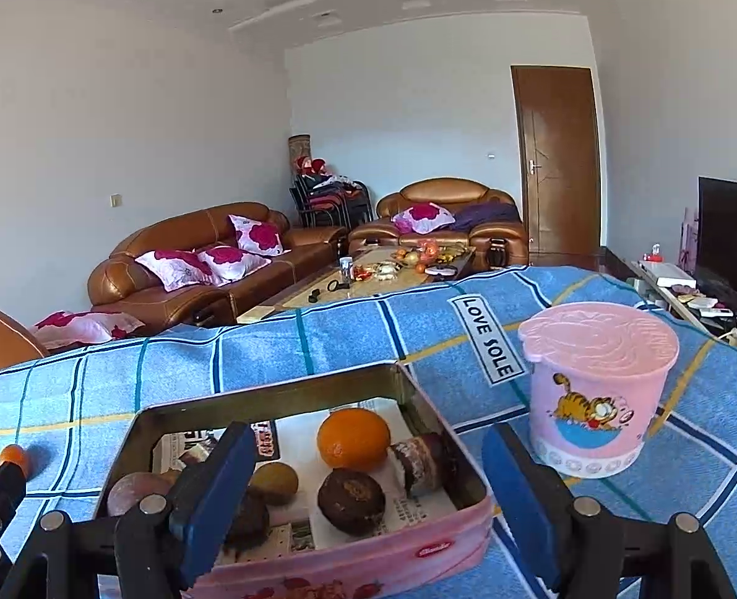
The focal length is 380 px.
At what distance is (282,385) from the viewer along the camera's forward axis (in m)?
0.260

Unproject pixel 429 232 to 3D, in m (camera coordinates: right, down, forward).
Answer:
(0.520, -0.569, 3.188)

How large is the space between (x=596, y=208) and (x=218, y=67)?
4156 millimetres

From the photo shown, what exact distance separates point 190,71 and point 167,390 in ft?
11.631

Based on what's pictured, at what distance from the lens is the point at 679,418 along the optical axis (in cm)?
19.1

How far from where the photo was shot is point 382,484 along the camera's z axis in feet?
0.693

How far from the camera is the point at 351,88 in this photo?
3.914m

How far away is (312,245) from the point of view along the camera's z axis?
3.227 m

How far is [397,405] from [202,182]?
10.839ft

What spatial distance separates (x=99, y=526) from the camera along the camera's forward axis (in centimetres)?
5.9

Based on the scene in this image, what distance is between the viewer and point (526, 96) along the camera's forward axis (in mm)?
3397

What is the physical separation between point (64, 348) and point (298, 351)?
125.7cm

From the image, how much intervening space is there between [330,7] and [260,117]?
142.9 centimetres

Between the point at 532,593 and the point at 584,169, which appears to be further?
the point at 584,169

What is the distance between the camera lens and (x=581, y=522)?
0.062 m

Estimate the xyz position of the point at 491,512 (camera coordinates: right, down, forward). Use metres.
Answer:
(0.053, 0.091, 0.139)

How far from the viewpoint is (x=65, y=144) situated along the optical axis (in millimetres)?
1755

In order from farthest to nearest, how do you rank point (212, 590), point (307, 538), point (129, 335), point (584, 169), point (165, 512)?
1. point (584, 169)
2. point (129, 335)
3. point (307, 538)
4. point (212, 590)
5. point (165, 512)

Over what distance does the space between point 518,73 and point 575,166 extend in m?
1.169

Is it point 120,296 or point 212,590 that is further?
point 120,296

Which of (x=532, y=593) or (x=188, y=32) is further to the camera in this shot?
(x=188, y=32)

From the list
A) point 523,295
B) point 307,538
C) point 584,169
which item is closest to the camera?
point 307,538

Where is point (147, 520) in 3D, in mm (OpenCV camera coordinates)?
(-47, 46, 61)
